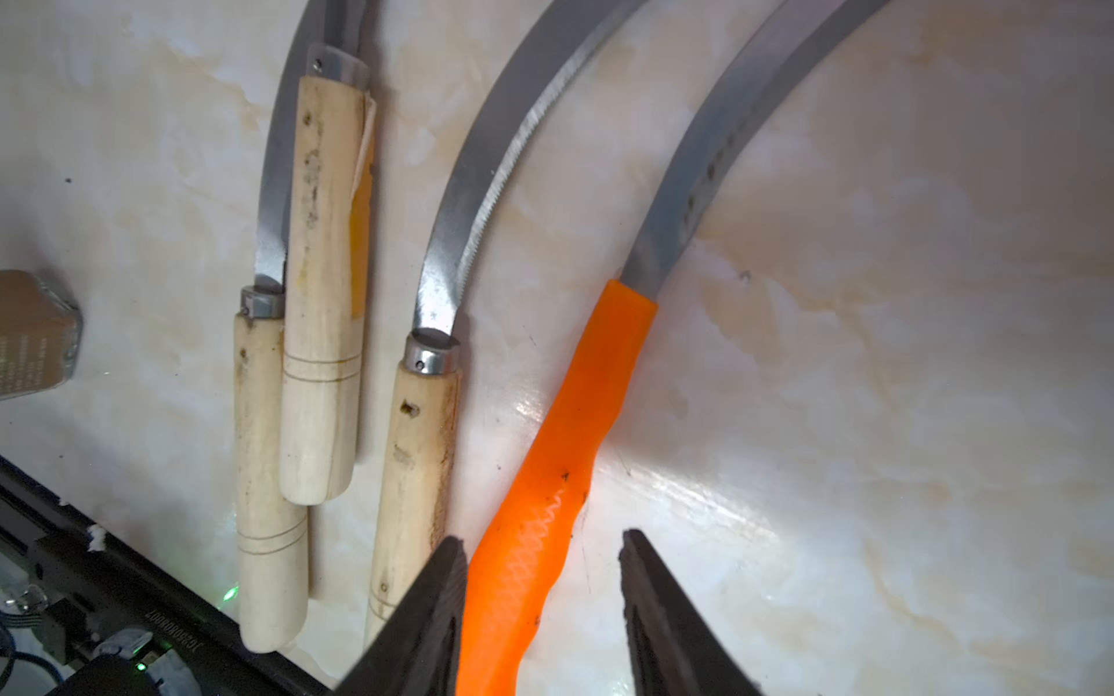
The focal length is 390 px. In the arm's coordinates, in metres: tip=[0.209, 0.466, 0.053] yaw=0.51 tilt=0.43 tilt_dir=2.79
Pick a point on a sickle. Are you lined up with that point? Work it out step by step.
Sickle: pixel (566, 459)
Where the gripper would land: (569, 507)
Error right in the image ≈ -0.002 m
Error up in the image ≈ 0.014 m
Image right, in the arm's axes = (cos(yaw), sin(yaw)) = (cos(0.51), sin(0.51)) = (0.873, 0.488)
Image up, in the arm's axes = (-sin(yaw), cos(yaw)) = (-0.488, 0.873)
Move = error right * image right + error up * image up = -0.002 * (0.873, 0.488) + 0.014 * (-0.488, 0.873) = (-0.009, 0.011) m
Goal = tip + move = (0.209, 0.466) + (-0.009, 0.011) = (0.200, 0.477) m
Distance to move = sqrt((-0.009)^2 + 0.011^2) = 0.014 m
Lined up (within 0.02 m)? 0.014 < 0.02, so yes
